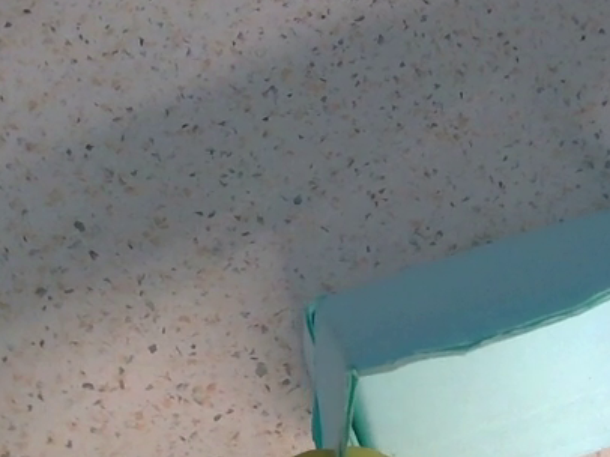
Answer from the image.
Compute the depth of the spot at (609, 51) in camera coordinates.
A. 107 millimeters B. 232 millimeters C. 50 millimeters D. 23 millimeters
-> B
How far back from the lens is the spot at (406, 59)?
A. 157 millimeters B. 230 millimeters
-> B
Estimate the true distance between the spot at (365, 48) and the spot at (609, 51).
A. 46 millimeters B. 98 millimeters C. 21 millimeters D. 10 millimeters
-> B
